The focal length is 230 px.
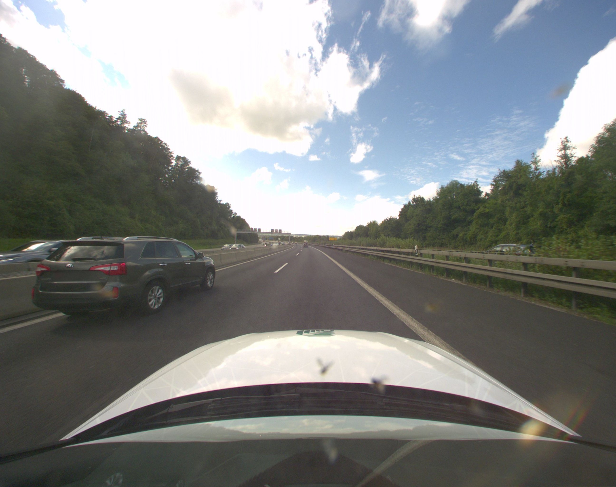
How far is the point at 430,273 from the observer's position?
38.3ft

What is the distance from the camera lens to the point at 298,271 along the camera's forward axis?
489 inches

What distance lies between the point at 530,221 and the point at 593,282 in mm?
32999

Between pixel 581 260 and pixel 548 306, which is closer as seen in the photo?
pixel 581 260

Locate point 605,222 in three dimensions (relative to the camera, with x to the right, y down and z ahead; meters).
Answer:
(25.95, -1.73, 20.41)

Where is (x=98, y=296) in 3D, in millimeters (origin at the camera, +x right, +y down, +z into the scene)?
(-3443, 869, 3721)

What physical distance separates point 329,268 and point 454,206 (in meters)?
39.3

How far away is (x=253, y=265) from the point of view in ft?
53.7

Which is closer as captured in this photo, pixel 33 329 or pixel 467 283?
pixel 33 329

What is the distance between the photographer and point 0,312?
8.61 ft

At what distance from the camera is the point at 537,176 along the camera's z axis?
2891 centimetres

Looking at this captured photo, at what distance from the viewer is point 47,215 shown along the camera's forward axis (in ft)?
120

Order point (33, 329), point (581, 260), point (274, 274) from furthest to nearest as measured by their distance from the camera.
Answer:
1. point (274, 274)
2. point (581, 260)
3. point (33, 329)

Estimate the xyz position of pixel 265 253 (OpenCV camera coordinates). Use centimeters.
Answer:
(-676, 157, 3330)

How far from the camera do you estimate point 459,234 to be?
4081cm

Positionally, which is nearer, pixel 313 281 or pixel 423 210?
pixel 313 281

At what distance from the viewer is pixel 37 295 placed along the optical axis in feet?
9.68

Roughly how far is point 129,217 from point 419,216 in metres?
80.1

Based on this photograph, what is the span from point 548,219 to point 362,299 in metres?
32.8

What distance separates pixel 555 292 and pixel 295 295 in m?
7.06

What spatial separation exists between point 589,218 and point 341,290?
1169 inches

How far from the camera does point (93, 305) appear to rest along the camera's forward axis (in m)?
3.75

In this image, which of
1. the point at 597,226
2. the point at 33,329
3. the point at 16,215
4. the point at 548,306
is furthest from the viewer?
the point at 16,215
